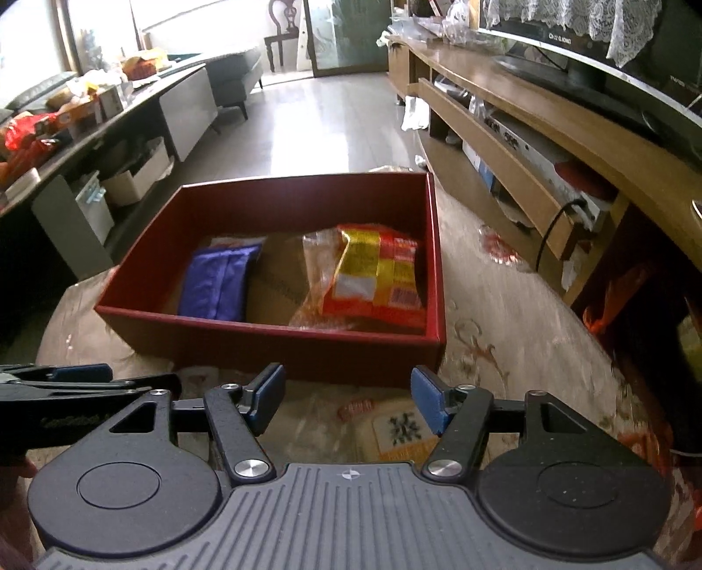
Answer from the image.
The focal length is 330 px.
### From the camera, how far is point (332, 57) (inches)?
approximately 83 inches

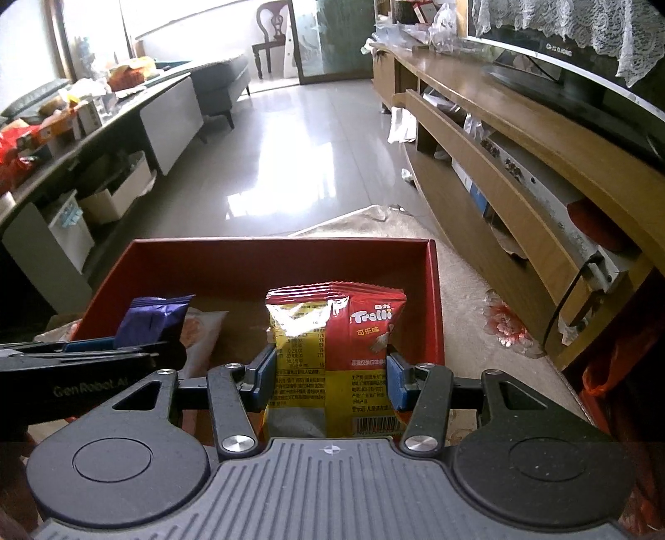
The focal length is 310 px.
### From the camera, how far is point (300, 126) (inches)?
approximately 54 inches

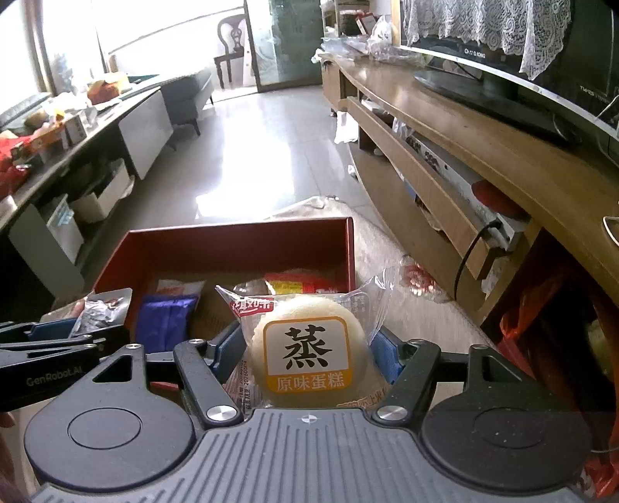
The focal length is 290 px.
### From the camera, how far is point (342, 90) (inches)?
approximately 43 inches

